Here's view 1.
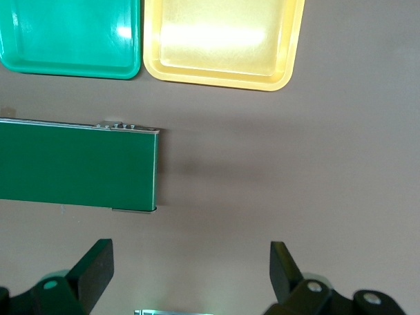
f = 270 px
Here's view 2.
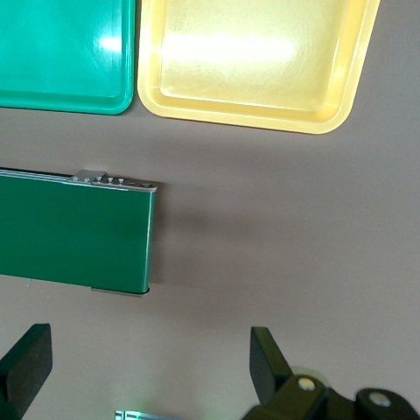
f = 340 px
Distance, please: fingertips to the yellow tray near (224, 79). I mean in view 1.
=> roughly 14.6 inches
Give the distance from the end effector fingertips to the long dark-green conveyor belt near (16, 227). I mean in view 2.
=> approx 14.3 inches
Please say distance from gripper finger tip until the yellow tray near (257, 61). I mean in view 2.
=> 14.9 inches, roughly.
